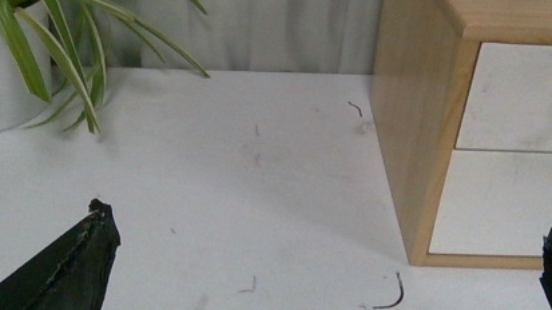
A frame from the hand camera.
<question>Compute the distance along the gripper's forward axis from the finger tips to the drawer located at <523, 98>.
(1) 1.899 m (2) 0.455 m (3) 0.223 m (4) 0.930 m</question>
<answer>3</answer>
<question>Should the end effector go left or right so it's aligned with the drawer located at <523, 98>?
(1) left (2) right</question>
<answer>2</answer>
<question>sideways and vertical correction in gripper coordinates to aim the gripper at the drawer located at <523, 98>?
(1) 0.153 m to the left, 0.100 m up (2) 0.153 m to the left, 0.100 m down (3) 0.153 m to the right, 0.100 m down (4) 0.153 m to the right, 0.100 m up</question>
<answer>3</answer>
